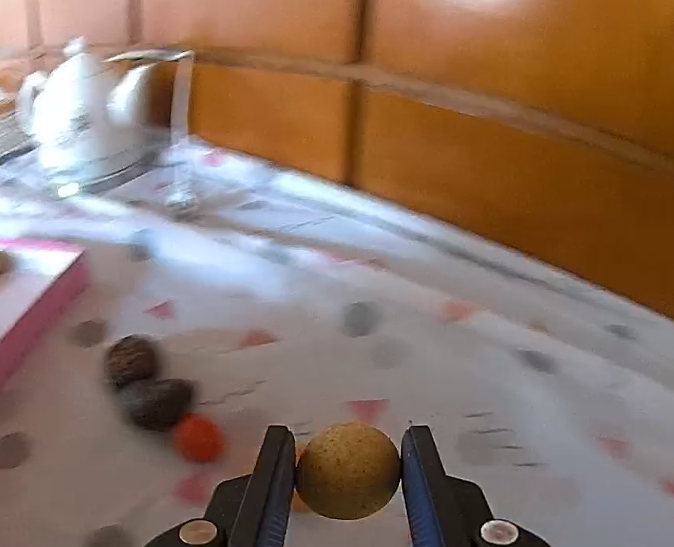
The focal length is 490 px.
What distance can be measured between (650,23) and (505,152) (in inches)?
7.20

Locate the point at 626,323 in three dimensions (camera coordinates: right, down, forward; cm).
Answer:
(26.6, 4.2, 38.9)

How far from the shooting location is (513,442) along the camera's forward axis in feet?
0.986

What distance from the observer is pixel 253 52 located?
20.69 inches

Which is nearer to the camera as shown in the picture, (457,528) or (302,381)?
(457,528)

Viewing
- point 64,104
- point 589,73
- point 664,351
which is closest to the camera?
point 589,73

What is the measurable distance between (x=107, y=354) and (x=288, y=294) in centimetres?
15.8

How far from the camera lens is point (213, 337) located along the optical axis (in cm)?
36.8

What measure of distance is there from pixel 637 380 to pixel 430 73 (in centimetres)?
32.1

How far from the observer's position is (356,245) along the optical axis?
0.463 meters

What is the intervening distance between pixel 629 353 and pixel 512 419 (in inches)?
5.68

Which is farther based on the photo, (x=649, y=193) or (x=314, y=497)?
(x=649, y=193)

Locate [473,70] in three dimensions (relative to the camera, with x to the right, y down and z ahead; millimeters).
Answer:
(121, -185, 400)

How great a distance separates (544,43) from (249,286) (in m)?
0.330

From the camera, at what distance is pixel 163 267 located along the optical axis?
431 mm

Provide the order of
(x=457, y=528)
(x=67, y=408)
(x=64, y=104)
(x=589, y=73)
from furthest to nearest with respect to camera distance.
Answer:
(x=64, y=104)
(x=589, y=73)
(x=67, y=408)
(x=457, y=528)

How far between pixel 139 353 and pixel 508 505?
26.2 cm

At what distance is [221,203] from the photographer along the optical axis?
54.6 cm

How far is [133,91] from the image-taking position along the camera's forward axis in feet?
1.767

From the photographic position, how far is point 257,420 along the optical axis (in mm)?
308

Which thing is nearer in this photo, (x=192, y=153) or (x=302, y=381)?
(x=302, y=381)

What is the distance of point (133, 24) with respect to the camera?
0.612 metres

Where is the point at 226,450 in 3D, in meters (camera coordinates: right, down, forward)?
(-0.070, 0.110, 0.285)
